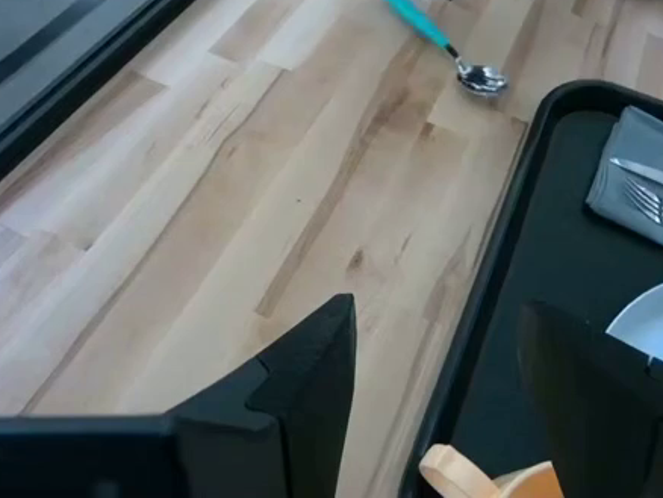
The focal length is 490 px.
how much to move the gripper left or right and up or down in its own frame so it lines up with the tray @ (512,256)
8.3 cm right and 9.5 cm down
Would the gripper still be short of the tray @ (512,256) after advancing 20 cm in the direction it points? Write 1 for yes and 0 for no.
1
